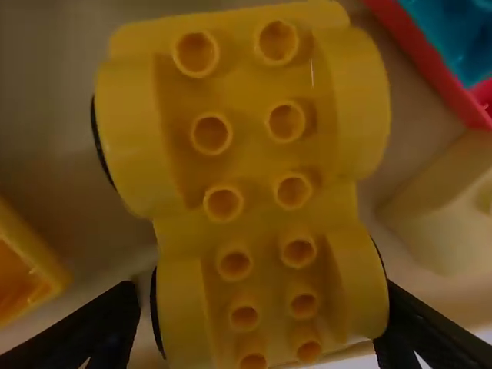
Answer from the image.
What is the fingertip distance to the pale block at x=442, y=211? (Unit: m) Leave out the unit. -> 0.062
